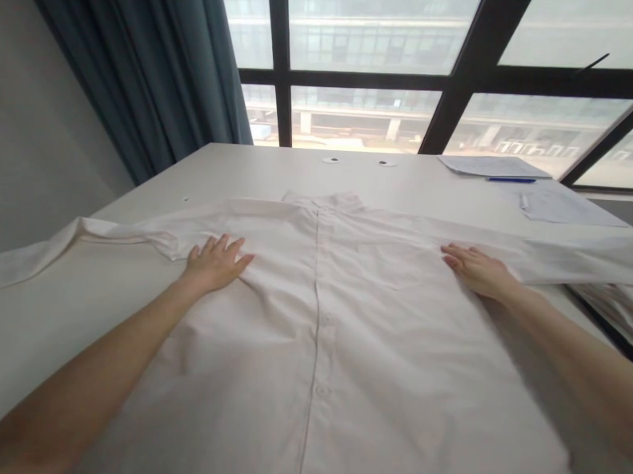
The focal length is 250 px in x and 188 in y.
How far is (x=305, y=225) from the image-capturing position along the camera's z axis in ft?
1.700

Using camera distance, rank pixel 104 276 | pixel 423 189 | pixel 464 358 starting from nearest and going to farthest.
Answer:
pixel 464 358
pixel 104 276
pixel 423 189

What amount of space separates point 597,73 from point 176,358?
188.4 centimetres

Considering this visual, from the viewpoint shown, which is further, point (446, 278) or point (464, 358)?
point (446, 278)

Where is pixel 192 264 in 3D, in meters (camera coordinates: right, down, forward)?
(-0.200, 0.059, 0.399)

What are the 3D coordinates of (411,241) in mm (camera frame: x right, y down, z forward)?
(185, 12, 495)

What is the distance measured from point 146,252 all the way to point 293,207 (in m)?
0.309

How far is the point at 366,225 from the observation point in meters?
0.533

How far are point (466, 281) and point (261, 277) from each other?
1.058 ft

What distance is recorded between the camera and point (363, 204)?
0.607 meters

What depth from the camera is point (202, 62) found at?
941 mm

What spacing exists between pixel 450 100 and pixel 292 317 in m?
1.409

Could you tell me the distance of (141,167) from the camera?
124.7 centimetres

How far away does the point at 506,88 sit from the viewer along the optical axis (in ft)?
3.642

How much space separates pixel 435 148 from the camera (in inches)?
51.69

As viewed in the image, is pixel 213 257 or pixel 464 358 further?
pixel 213 257

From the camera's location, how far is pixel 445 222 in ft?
1.862

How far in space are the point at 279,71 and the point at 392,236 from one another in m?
1.207

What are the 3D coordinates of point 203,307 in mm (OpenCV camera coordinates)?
(-156, 129, 343)

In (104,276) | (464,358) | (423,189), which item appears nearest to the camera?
(464,358)

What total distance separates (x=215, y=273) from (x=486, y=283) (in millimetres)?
397

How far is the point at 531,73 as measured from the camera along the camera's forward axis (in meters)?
1.050
